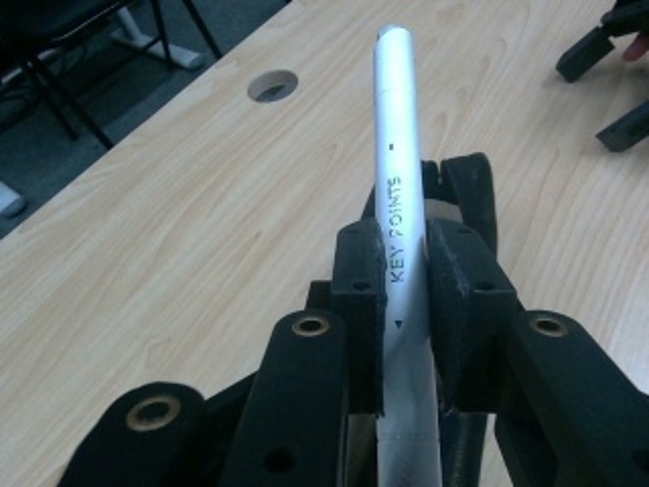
The range from the camera to the pen @ [400, 183] is 110mm.
The picture puts point [331, 262] at a depth of 294mm.
Measured in 3D, the distance from point [439, 122] to the pen @ [400, 183] is 264mm.
Seen from the camera, point [3, 285] lies at a depth of 347mm.
Going straight from point [88, 177] to point [331, 262] covers 246mm.
